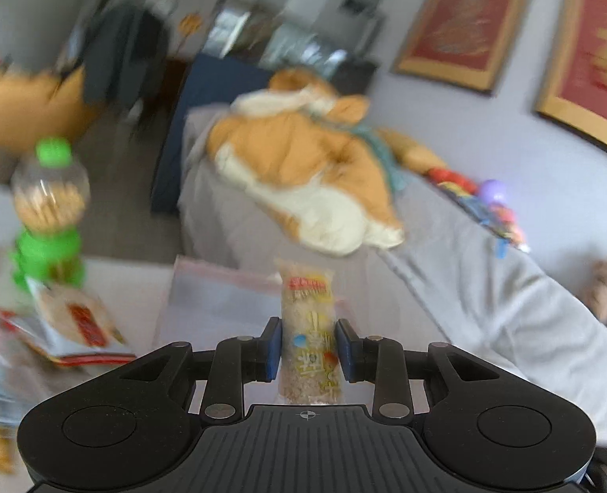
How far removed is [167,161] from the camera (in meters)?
1.334

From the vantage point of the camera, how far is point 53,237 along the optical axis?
20.8 cm

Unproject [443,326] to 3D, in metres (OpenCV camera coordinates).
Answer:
(0.378, 0.215, 0.716)

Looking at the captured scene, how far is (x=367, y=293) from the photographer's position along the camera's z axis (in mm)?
690

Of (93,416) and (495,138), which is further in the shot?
(495,138)

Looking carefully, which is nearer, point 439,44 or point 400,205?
point 400,205

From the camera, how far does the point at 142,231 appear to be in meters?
1.291

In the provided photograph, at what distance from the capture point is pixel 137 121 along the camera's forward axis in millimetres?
2627

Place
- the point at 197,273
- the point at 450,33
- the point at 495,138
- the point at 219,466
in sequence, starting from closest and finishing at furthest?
the point at 219,466 < the point at 197,273 < the point at 495,138 < the point at 450,33

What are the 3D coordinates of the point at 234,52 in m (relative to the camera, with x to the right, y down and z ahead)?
(-0.359, -1.012, 1.268)

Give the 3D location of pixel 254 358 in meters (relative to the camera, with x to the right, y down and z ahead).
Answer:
(-0.017, 0.038, 0.093)

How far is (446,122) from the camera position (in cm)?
117.2

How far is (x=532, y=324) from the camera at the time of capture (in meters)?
0.604

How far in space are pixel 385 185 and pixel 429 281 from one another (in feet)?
1.148

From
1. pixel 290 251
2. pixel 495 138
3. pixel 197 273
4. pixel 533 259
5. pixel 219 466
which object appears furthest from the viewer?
pixel 495 138

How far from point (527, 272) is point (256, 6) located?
5.381 feet

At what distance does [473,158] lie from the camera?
1051 mm

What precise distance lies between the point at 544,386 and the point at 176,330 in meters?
0.837

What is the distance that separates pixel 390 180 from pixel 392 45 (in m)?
1.153

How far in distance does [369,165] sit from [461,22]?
1.092 meters

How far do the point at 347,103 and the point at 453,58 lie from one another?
655 millimetres

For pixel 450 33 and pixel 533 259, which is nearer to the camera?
pixel 533 259

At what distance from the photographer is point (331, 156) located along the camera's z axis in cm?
107.5
